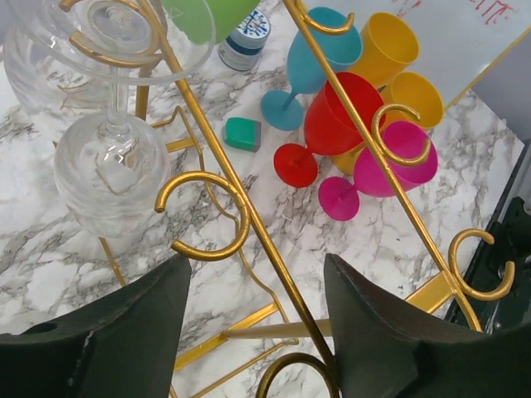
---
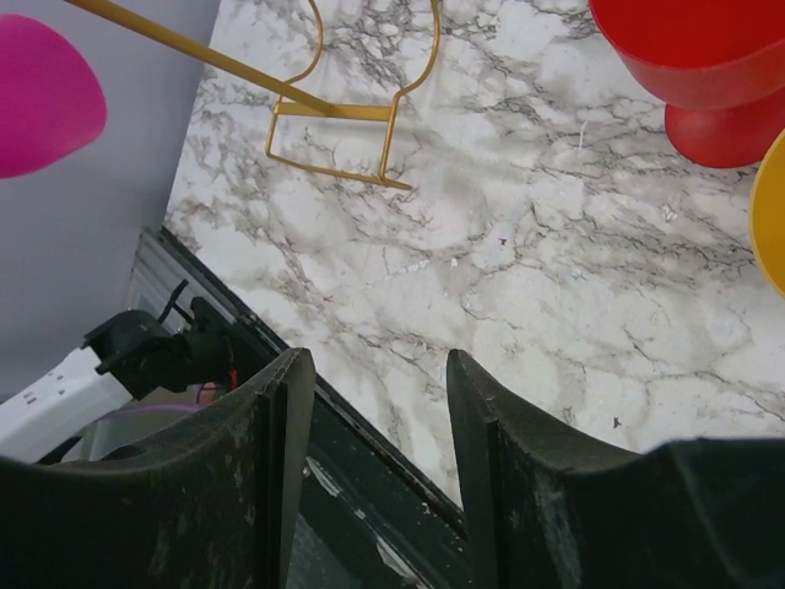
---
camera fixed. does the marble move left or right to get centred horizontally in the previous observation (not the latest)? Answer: right
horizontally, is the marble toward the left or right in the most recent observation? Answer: right
